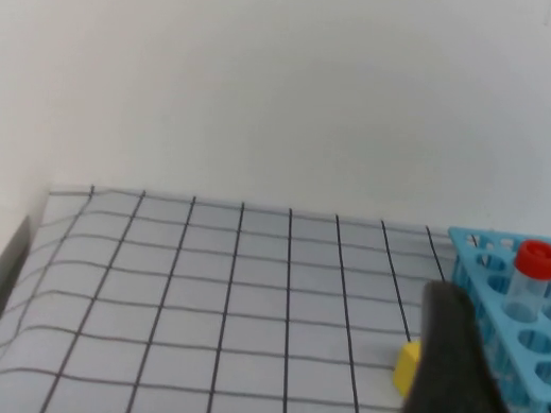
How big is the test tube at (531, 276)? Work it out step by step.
Physical span ≈ 6.4 cm
Endpoints: (516, 318), (544, 242)
Apparent span = √((544 - 516)² + (318 - 242)²) = 81 px
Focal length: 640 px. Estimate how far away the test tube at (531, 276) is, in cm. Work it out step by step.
Distance from the camera = focal length × physical span / apparent span = 640 × 6.4 / 81 = 50.6 cm
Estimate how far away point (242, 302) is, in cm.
54.7
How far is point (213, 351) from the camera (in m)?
0.484
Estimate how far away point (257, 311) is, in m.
0.538
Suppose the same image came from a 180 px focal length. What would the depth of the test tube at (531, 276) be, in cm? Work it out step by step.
Distance from the camera = focal length × physical span / apparent span = 180 × 6.4 / 81 = 14.2 cm
